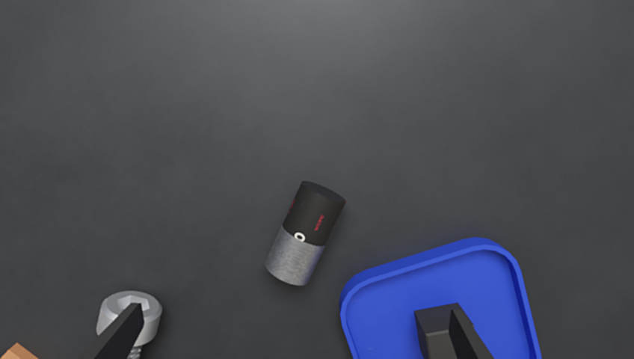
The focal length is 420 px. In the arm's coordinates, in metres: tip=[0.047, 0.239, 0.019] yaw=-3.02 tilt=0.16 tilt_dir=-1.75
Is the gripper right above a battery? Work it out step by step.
Battery: at (304, 233)
Where the gripper would land: (300, 229)
Offset right in the image ≈ 0.002 m
Offset up in the image ≈ -0.002 m
Image right, in the arm's axes = (cos(yaw), sin(yaw)) = (cos(-3.02), sin(-3.02)) = (-0.993, -0.121)
Image up, in the arm's axes = (-sin(yaw), cos(yaw)) = (0.121, -0.993)
Move = offset right × image right + offset up × image up = 0.002 × (-0.993, -0.121) + (-0.002) × (0.121, -0.993) = (-0.002, 0.002) m
New position = tip + move = (0.047, 0.239) + (-0.002, 0.002) = (0.045, 0.241) m
Distance to move = √((-0.002)² + 0.002²) = 0.003 m
Lined up (within 0.02 m)? 0.003 < 0.02, so yes
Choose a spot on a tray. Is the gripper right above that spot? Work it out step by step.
Tray: at (435, 283)
Where the gripper would land: (300, 229)
Offset right in the image ≈ 0.079 m
Offset up in the image ≈ -0.041 m
Image right, in the arm's axes = (cos(yaw), sin(yaw)) = (cos(-3.02), sin(-3.02)) = (-0.993, -0.121)
Image up, in the arm's axes = (-sin(yaw), cos(yaw)) = (0.121, -0.993)
Move = offset right × image right + offset up × image up = 0.079 × (-0.993, -0.121) + (-0.041) × (0.121, -0.993) = (-0.083, 0.031) m
New position = tip + move = (0.047, 0.239) + (-0.083, 0.031) = (-0.036, 0.270) m
Distance to move = √((-0.083)² + 0.031²) = 0.089 m
Lined up (within 0.02 m)? 0.089 ≥ 0.02, so no
